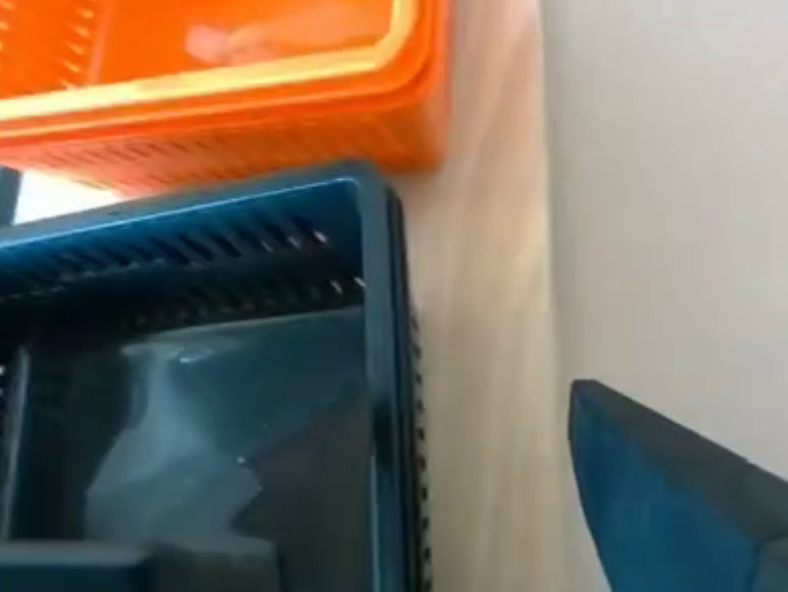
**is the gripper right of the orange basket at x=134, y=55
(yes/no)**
yes

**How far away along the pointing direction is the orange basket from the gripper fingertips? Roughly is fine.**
around 0.16 metres

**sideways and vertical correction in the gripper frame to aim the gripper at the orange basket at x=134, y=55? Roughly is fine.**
0.12 metres left, 0.06 metres up

